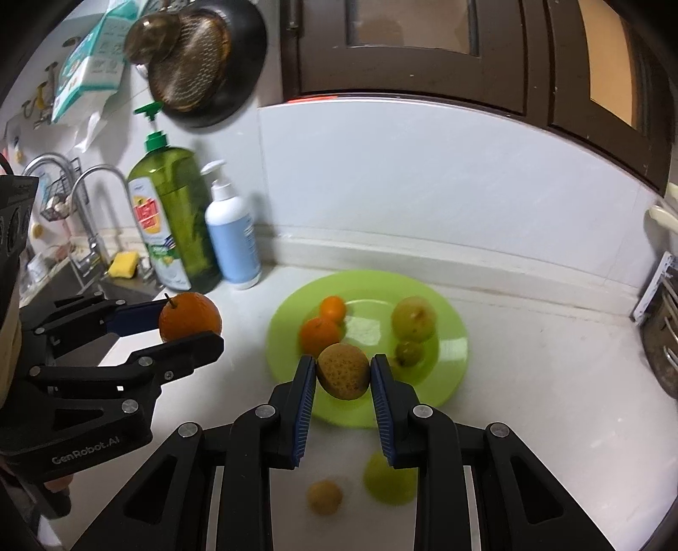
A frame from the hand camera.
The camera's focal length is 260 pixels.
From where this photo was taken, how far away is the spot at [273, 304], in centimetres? Roughly 34.5 cm from the viewpoint.
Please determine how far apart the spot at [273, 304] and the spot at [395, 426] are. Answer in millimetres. Estimated: 296 mm.
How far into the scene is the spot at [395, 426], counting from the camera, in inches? I'd estimate 2.8 in.
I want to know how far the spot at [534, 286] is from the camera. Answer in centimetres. It's roughly 32.2 cm from the lens.
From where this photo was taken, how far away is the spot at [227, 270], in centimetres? 34.2 cm, roughly.
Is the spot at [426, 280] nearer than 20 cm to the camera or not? no
